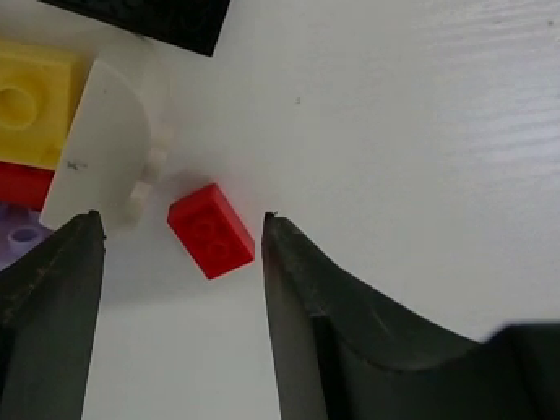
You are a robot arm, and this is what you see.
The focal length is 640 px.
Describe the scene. A small red toy brick lies on a pale, smooth surface between two dark gripper fingers. To the left are a curved white piece and yellow, red and purple bricks, partly cut off by the edge. Part of a flat black object shows at the top.
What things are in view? Toy bricks, a curved white piece, a flat black object, gripper fingers
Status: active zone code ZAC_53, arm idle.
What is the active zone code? The active zone code is ZAC_53.
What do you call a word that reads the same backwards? A palindrome
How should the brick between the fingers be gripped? Turn the gripper to line up with the brick's angled sides, then close gently on two opposite faces.
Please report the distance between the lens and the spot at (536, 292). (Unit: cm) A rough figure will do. around 21 cm
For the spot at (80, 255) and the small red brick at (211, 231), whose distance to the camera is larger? the small red brick at (211, 231)
